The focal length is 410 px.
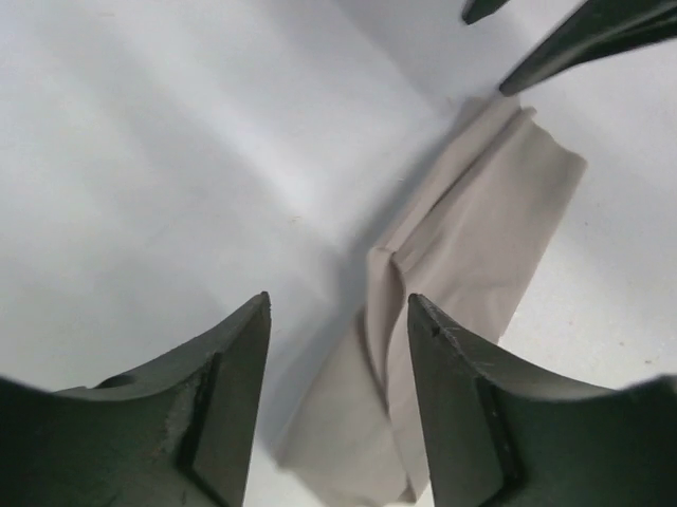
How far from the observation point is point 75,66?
18.3cm

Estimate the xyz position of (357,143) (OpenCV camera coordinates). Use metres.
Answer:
(0.007, -0.057, 0.208)

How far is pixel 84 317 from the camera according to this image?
0.176 metres

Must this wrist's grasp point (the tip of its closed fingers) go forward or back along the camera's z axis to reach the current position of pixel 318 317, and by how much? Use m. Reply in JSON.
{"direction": "forward", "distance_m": 0.048}

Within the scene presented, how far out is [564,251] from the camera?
0.228 m

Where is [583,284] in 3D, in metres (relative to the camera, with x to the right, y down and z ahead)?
(0.135, 0.016, 0.229)

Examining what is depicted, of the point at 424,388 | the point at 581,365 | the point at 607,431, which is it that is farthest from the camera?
the point at 581,365

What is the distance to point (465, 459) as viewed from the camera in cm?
8.2

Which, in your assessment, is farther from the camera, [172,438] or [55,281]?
[55,281]

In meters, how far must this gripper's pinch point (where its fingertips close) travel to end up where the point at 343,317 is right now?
0.051

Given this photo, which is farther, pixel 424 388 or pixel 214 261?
pixel 214 261

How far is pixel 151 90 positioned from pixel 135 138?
0.079 feet

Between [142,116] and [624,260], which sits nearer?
[142,116]

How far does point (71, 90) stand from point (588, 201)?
0.883ft

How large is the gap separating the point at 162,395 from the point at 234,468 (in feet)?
0.156

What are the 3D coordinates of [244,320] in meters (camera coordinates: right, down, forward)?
(-0.027, 0.018, 0.116)

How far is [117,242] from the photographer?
18.1 cm

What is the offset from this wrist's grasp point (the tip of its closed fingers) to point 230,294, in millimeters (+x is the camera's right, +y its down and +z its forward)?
(-50, -1, 40)

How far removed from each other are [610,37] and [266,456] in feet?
0.726

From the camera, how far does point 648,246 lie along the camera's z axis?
24.0cm

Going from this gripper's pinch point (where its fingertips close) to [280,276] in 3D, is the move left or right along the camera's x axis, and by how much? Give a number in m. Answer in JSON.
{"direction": "left", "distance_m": 0.027}

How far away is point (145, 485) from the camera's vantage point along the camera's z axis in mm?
62

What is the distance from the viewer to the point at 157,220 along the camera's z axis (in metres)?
0.185

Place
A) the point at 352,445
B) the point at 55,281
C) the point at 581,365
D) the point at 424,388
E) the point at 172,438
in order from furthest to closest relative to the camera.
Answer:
the point at 581,365, the point at 352,445, the point at 55,281, the point at 424,388, the point at 172,438

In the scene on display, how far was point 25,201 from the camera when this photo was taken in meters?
0.175

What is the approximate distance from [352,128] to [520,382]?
0.162 metres

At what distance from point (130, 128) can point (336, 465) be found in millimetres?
183
